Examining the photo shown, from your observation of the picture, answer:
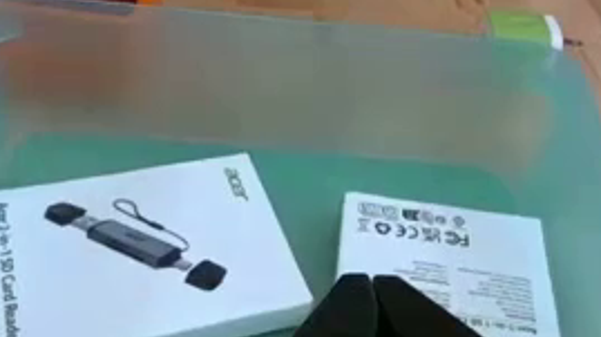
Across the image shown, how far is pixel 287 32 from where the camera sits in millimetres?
304

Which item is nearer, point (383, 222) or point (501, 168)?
point (383, 222)

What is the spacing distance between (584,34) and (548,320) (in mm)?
253

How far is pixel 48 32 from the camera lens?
301 mm

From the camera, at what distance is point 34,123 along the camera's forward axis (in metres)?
0.33

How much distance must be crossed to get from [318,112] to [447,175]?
0.07 meters

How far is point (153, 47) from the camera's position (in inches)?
12.10

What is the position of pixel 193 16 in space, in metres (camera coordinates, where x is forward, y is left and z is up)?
(0.299, 0.045, 0.063)

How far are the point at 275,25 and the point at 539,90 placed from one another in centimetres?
11.7

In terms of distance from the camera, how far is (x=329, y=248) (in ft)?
0.98

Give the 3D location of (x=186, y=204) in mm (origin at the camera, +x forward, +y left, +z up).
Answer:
(287, 46, -14)

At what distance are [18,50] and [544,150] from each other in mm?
230

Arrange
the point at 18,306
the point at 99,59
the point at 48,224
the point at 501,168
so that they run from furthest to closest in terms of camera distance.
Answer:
the point at 501,168 → the point at 99,59 → the point at 48,224 → the point at 18,306

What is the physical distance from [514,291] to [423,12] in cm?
23.3

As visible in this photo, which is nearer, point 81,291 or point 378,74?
point 81,291

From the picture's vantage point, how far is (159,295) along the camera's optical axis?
0.825 feet

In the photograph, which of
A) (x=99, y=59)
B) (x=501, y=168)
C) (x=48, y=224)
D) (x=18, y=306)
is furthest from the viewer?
(x=501, y=168)

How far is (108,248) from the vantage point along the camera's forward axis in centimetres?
26.5

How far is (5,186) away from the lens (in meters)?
0.30

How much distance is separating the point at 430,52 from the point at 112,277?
159 millimetres

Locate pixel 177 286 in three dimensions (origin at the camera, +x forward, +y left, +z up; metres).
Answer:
(0.255, 0.044, -0.042)

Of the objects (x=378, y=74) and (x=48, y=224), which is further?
(x=378, y=74)

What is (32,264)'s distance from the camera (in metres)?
0.26
